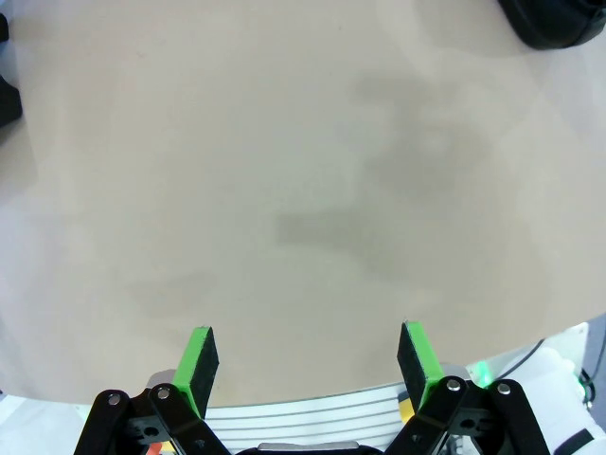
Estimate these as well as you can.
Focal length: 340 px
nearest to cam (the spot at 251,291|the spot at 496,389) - The spot at 496,389.
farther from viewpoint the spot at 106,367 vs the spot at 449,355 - The spot at 106,367.
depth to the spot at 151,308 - 33.6 cm.
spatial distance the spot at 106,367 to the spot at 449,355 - 41.6 cm.
